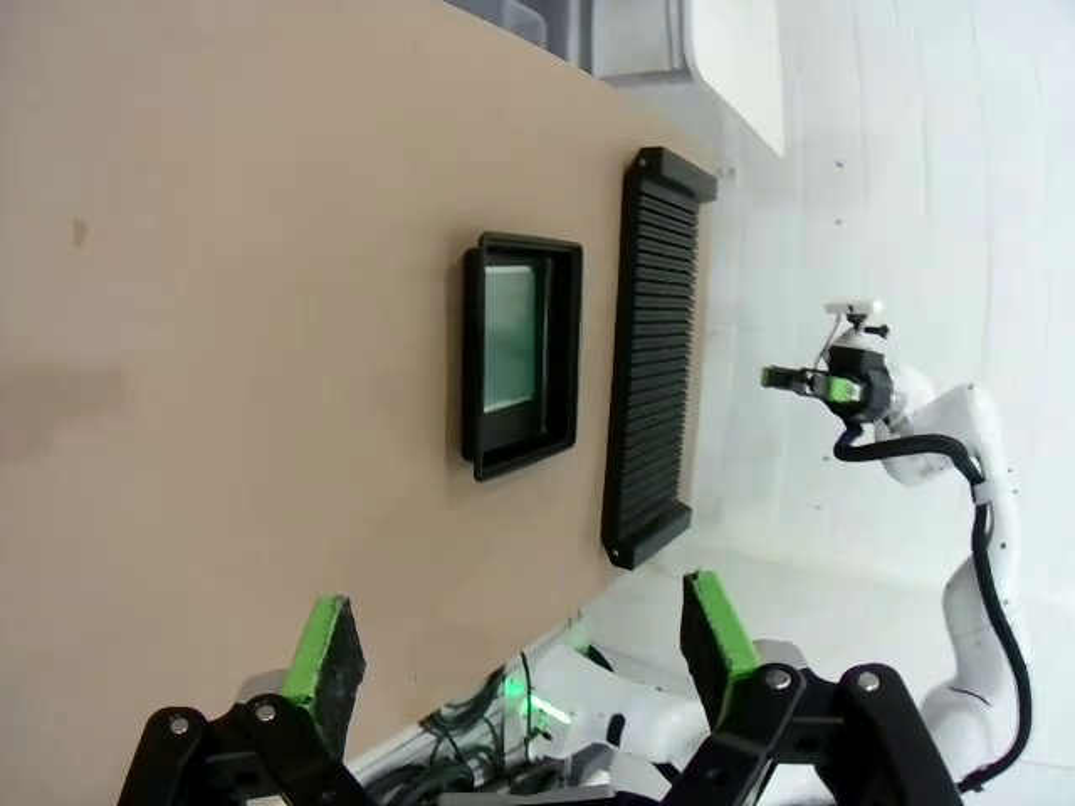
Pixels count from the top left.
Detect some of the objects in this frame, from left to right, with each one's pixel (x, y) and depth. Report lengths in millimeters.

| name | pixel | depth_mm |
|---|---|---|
| black plastic tray | [499, 442] | 510 |
| black ribbed rack | [664, 193] | 648 |

